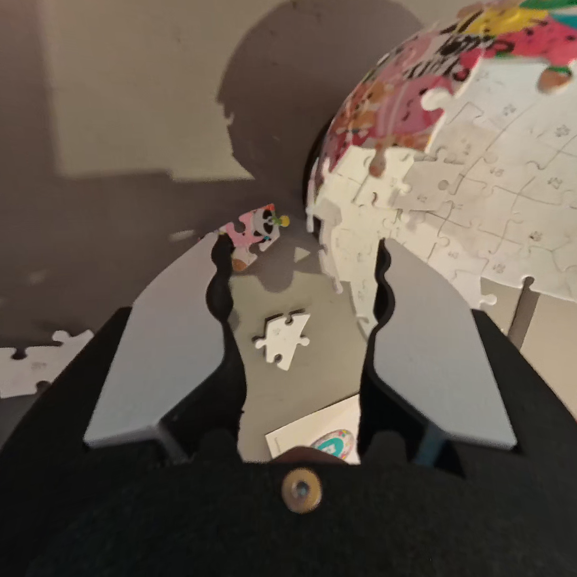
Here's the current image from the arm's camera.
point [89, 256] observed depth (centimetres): 15
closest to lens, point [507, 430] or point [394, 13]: point [507, 430]
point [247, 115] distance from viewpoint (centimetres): 14
